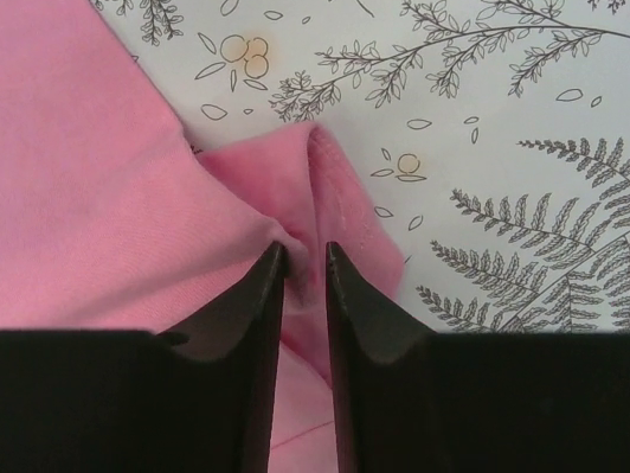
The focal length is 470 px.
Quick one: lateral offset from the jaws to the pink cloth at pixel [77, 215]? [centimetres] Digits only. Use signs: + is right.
-8.0
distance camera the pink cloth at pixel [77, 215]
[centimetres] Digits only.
16.4
